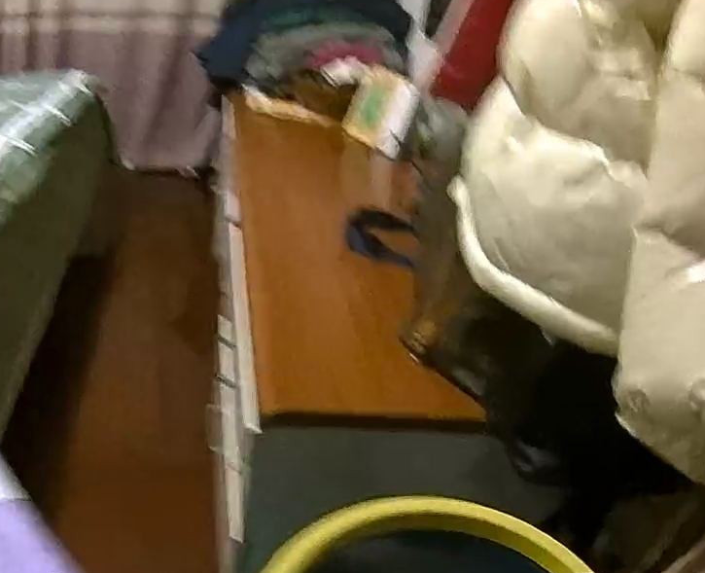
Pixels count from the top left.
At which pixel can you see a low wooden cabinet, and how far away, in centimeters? (320, 292), 82.2 cm
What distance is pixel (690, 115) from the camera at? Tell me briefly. Maybe 28.8 cm.
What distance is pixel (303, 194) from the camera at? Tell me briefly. Around 115.2 cm.
